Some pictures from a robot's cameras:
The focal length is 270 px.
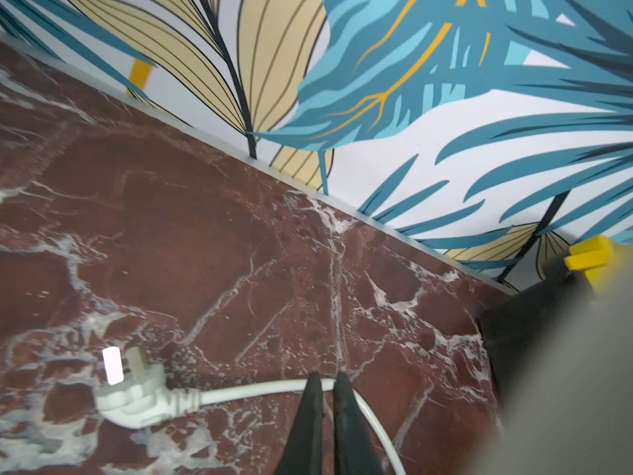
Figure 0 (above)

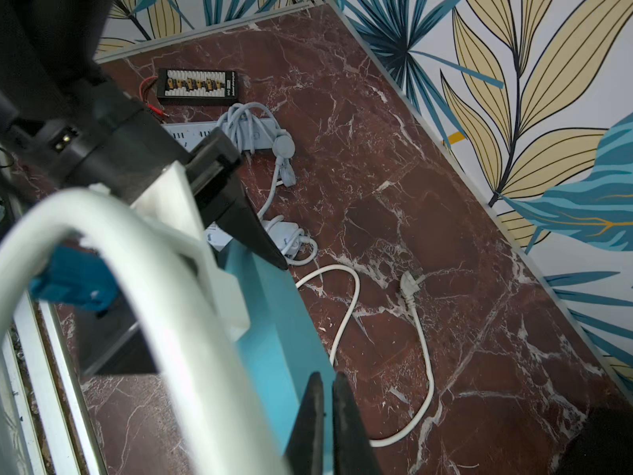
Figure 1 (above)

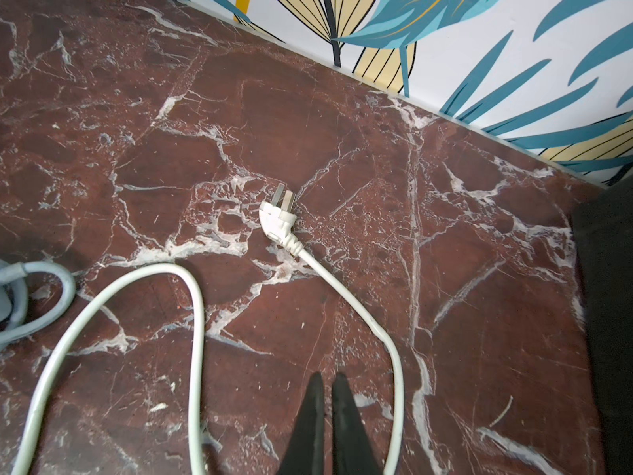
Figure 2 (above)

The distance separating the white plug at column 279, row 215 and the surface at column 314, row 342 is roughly 10.7 centimetres.
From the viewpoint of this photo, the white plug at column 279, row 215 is 23.7 centimetres away.
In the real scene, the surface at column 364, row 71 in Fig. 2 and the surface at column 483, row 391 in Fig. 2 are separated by 39.4 centimetres, point to point.
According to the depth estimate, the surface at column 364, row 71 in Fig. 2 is 38.6 centimetres from the camera.
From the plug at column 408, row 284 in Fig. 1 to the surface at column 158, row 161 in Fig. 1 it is 39.0 centimetres.
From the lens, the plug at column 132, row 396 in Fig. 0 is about 16.0 centimetres away.
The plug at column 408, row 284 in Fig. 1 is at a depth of 43.5 centimetres.
